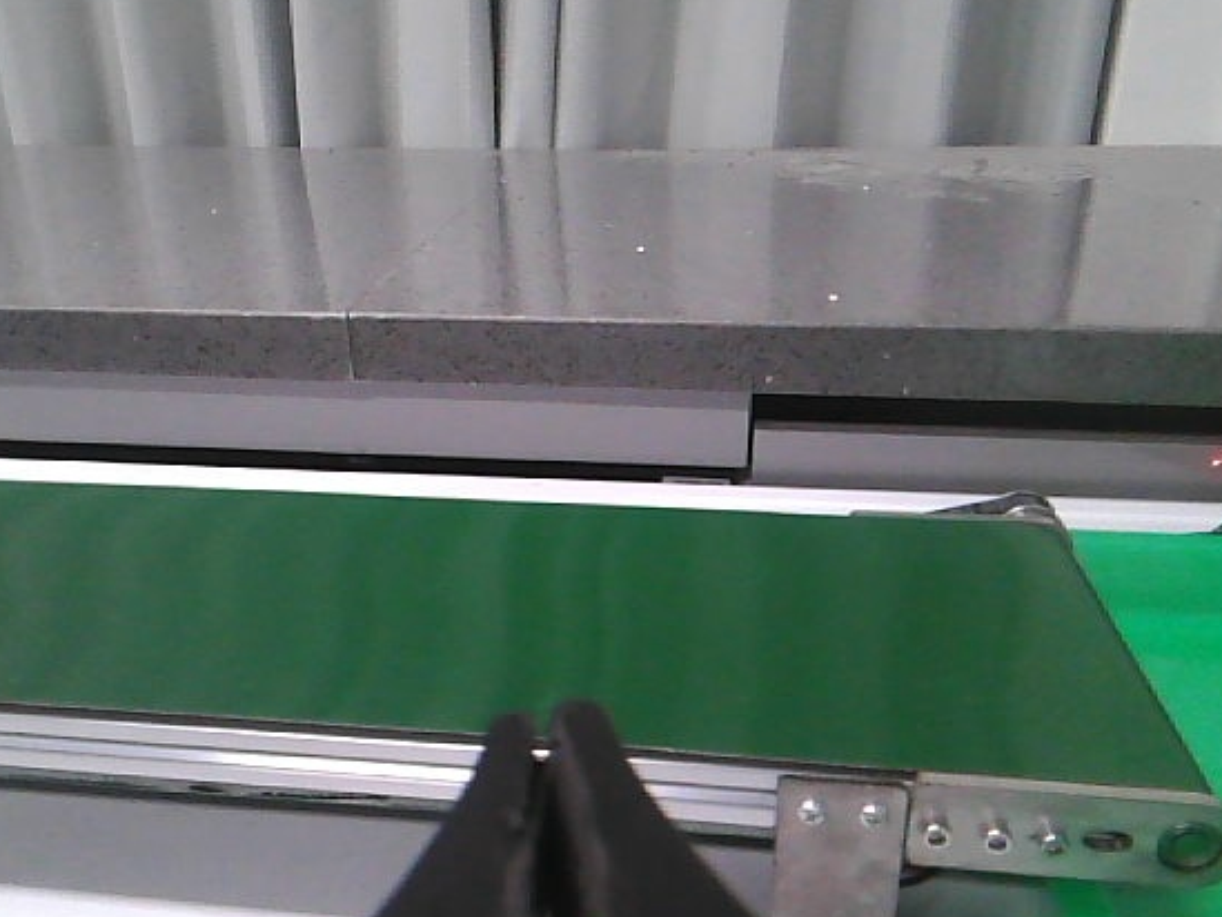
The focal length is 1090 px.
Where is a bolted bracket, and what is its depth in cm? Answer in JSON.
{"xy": [844, 840], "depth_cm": 29.8}
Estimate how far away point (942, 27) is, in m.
1.092
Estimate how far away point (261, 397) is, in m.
0.640
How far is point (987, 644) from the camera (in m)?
0.346
